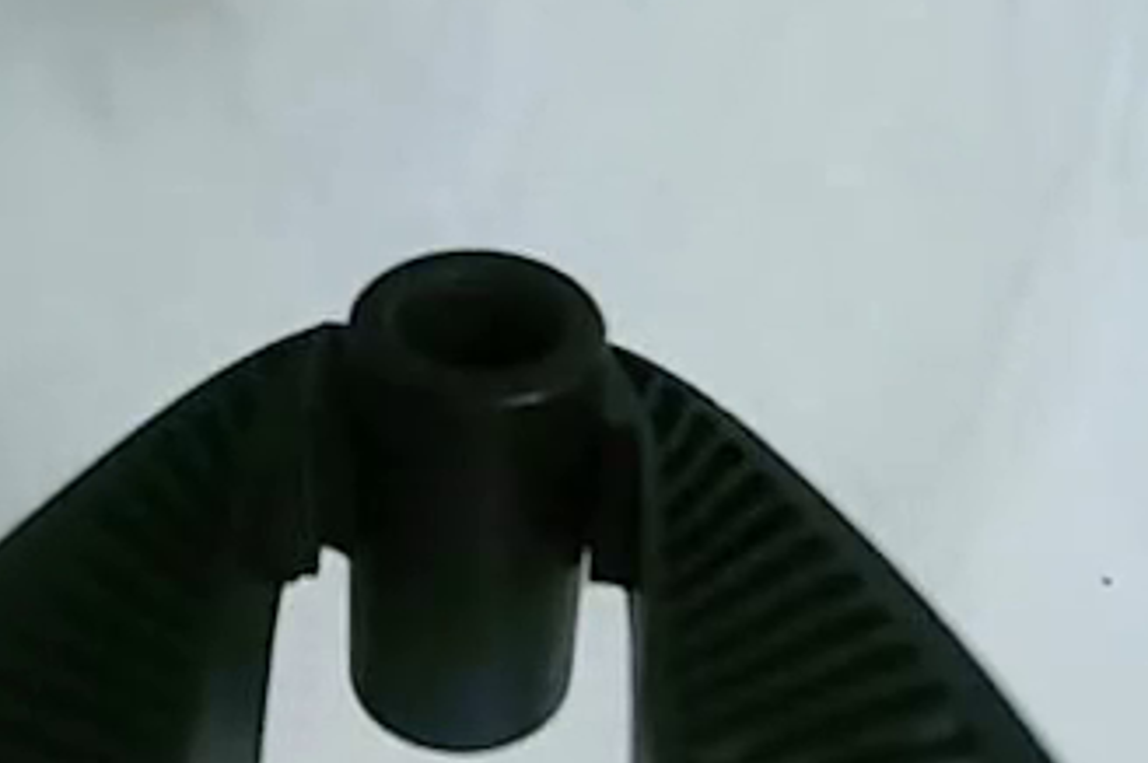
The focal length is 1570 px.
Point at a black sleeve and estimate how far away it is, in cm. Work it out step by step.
Location: (474, 551)
Edge pixels: (486, 253), (486, 750)
Size in the image = 750 - 253 = 497 px
Physical size ≈ 4.3 cm
Depth = focal length · physical size / size in the image = 1570 · 4.3 / 497 = 13.6 cm
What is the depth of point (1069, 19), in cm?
21.7
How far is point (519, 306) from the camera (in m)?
0.134
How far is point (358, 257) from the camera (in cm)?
21.0
